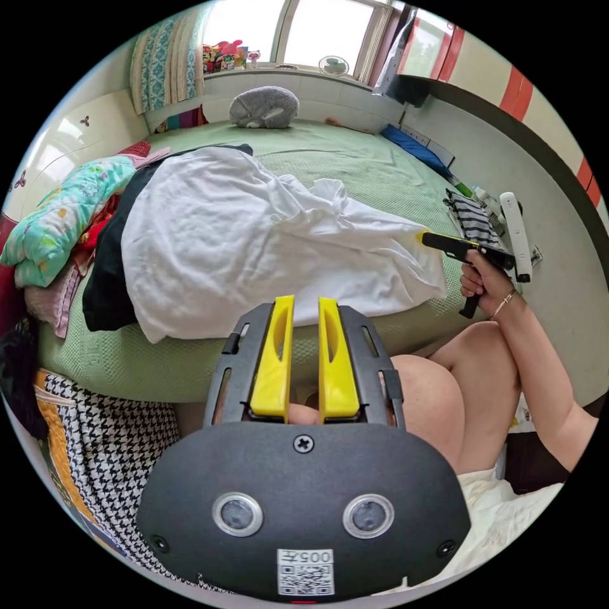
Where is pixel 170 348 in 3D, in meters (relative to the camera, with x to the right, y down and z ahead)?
(-0.242, 0.070, 0.255)

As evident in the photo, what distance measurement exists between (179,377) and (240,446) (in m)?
0.309

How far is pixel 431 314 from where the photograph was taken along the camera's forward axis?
371mm

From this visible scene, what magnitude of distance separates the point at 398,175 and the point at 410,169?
270 millimetres

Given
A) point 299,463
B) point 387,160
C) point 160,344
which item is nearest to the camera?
point 299,463

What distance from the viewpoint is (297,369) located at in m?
0.295

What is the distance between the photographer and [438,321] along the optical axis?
38.3 centimetres

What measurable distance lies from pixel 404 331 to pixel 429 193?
2.540 ft

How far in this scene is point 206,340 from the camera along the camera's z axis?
0.273 meters

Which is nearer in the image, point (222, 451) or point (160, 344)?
point (222, 451)

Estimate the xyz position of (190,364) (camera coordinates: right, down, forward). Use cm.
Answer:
(-20.4, 9.7, 26.2)

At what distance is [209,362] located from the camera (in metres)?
0.271

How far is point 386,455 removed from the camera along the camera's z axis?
0.043 m

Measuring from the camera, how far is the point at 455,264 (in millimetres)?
433

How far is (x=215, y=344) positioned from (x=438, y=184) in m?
1.425

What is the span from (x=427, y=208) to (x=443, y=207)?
168 mm

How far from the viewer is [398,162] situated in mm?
803

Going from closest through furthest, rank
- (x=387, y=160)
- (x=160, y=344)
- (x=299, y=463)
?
(x=299, y=463) → (x=160, y=344) → (x=387, y=160)

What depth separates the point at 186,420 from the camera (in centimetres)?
59.7

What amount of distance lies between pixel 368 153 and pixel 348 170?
458 mm

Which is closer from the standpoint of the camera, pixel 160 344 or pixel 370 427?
pixel 370 427

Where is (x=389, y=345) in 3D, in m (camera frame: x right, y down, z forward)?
(0.186, 0.083, 0.371)
